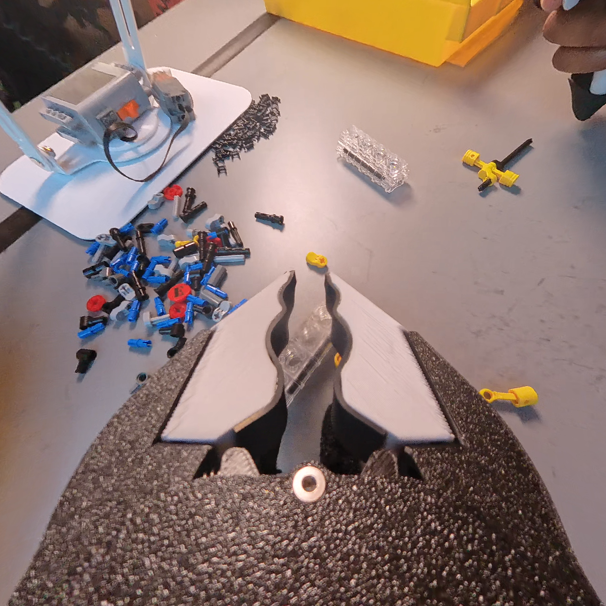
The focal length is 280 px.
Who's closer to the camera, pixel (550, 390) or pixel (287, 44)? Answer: pixel (550, 390)
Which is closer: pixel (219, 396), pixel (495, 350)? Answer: pixel (219, 396)
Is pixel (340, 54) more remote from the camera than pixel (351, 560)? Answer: yep
